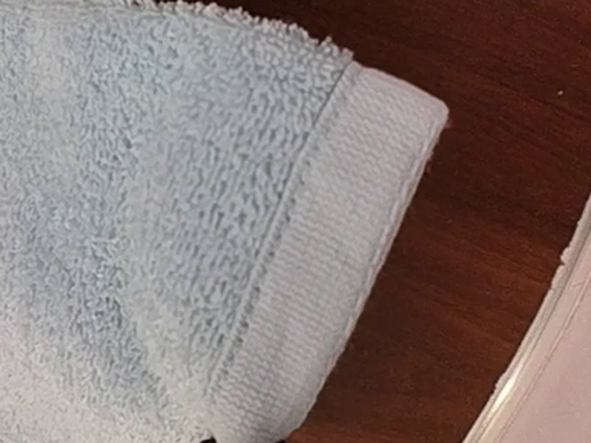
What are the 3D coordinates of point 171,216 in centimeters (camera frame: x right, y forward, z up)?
(-2.9, 11.8, 0.1)

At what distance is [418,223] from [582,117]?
0.217 ft

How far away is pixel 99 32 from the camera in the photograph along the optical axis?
122mm

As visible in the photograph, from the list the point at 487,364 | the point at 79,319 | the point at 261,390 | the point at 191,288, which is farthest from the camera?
the point at 487,364

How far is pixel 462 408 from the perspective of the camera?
18.2 cm

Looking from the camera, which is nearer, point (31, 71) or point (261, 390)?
point (261, 390)

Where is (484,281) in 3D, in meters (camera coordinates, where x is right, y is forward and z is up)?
(0.063, 0.166, -0.020)

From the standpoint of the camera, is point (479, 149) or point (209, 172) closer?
point (209, 172)

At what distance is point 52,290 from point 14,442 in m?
0.073

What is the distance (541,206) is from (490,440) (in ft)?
0.316

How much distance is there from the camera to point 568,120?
151 mm

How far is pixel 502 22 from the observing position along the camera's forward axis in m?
0.141

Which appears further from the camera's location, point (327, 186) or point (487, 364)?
point (487, 364)

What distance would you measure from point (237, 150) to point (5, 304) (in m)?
0.096

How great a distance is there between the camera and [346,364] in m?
0.172

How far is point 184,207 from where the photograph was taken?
11.6cm

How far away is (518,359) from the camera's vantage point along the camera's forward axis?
177 millimetres

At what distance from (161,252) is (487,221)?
10.1 centimetres

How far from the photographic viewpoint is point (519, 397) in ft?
0.596

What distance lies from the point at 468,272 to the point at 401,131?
0.256 ft

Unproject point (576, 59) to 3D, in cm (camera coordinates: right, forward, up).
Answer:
(9.1, 14.5, 5.0)

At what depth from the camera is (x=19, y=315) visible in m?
0.145

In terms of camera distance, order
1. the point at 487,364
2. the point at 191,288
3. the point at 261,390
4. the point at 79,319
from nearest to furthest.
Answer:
the point at 261,390 → the point at 191,288 → the point at 79,319 → the point at 487,364
